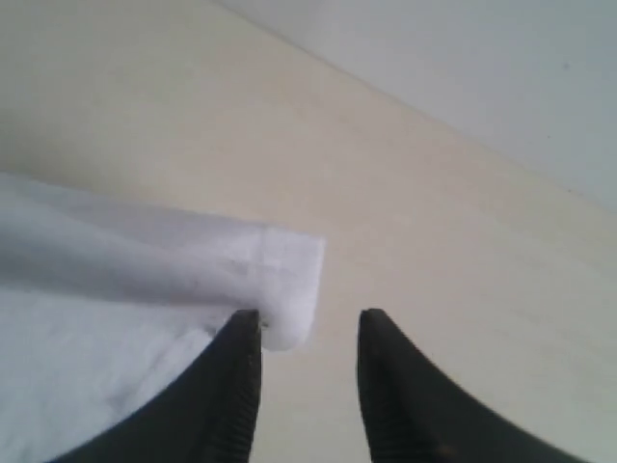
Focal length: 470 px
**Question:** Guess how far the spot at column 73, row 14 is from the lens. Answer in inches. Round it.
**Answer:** Estimated at 12 in.

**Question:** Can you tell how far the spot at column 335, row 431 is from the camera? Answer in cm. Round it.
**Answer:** The depth is 24 cm.

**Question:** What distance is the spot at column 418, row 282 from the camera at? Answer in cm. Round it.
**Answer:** About 29 cm.

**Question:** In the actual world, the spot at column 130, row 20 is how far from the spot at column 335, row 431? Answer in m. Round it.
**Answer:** My estimate is 0.27 m.

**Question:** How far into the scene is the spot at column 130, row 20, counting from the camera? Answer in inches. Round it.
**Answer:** I'd say 12 in.

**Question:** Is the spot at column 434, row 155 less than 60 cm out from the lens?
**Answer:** Yes.

